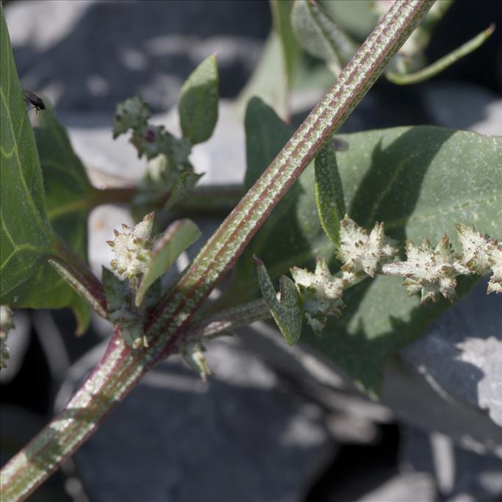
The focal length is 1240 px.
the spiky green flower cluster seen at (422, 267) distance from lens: 15.5 cm
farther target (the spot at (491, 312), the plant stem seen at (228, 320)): The spot at (491, 312)
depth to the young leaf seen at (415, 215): 17.4 cm
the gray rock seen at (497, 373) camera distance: 18.9 cm
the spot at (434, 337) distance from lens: 19.3 cm
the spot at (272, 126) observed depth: 18.3 cm
